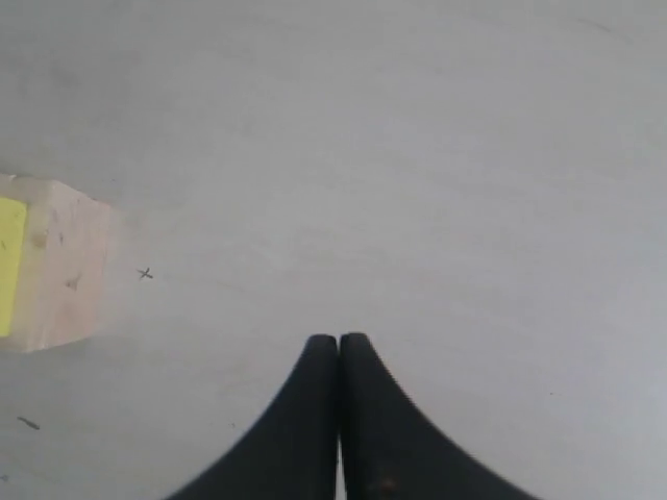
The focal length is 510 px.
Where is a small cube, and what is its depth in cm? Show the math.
Location: (52, 226)
Endpoints: (54, 181), (54, 345)
Span in the image = 345 - 181 = 164 px
Actual span: about 8.1 cm
Distance = focal length * actual span / span in the image = 510 * 8.1 / 164 = 25.2 cm
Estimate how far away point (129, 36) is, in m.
0.330
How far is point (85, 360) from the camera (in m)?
0.305
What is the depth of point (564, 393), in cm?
32.7
